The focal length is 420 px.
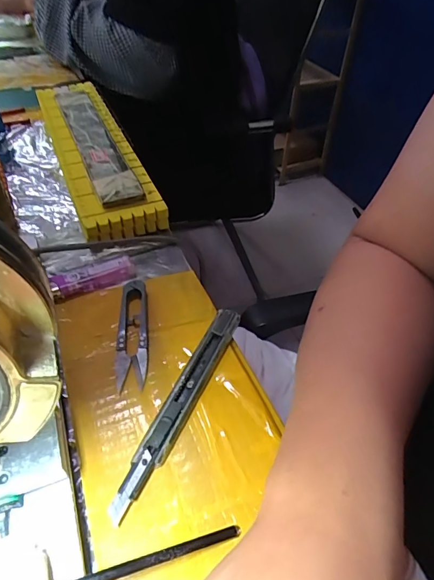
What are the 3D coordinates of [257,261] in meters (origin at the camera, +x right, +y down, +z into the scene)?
(0.133, -0.094, 1.380)

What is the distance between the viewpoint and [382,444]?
0.190m

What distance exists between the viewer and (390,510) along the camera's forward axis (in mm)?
169

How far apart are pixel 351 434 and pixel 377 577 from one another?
0.057 meters

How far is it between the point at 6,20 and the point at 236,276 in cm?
122.8

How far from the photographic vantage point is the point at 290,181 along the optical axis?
5.554 ft

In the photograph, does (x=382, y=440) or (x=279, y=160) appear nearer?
(x=382, y=440)

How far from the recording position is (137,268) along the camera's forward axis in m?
0.380

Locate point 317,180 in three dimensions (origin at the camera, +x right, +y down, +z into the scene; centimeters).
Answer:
(41.3, -45.3, 172.3)

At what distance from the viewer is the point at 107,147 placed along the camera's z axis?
0.473 m

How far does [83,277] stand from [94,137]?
0.701 feet

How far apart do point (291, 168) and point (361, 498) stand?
1.633 m

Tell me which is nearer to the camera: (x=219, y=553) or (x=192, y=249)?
(x=219, y=553)

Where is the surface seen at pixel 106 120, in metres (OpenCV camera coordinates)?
(-0.141, -0.217, 0.536)

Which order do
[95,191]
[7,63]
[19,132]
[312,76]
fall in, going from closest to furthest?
[95,191]
[19,132]
[7,63]
[312,76]

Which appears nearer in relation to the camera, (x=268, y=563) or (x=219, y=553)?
(x=268, y=563)

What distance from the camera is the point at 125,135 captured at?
512 mm

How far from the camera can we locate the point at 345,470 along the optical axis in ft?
0.582

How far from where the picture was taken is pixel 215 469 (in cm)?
25.4

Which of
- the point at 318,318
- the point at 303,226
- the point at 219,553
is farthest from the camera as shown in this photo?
the point at 303,226

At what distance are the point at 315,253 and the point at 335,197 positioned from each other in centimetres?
31.3

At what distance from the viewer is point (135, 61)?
63.9 centimetres

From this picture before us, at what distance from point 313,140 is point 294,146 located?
11.0 cm
